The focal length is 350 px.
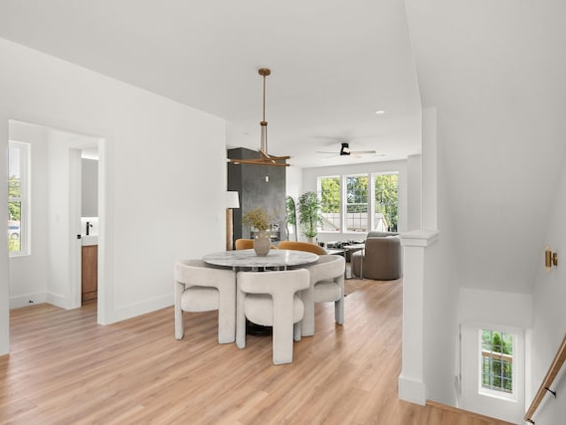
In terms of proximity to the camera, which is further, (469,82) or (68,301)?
(68,301)

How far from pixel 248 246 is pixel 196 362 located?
260 cm

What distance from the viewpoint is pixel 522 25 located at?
2.08 m

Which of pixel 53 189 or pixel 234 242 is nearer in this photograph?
pixel 53 189

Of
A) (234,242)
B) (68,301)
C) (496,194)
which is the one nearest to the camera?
(496,194)

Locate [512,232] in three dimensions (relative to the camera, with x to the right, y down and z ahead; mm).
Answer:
(2342, 202, 3499)

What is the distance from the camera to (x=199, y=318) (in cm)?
406

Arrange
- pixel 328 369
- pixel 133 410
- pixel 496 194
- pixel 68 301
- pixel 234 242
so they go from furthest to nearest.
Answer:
pixel 234 242
pixel 68 301
pixel 496 194
pixel 328 369
pixel 133 410

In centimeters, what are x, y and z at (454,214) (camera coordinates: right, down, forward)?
(176, 2, 354)

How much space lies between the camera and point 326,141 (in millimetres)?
7050

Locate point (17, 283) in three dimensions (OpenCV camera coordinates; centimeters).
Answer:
(-336, 89, 450)

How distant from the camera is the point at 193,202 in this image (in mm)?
4884

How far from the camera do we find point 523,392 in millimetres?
4796

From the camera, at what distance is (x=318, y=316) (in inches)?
165

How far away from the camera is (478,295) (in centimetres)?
430

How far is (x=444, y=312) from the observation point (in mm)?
3210

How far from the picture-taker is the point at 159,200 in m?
4.40

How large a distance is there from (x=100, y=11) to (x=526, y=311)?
526 centimetres

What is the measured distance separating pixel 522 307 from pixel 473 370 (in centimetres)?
157

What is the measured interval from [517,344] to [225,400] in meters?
4.48

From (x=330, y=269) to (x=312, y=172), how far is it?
7422 mm

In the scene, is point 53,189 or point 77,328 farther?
point 53,189

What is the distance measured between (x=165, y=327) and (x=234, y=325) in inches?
35.6
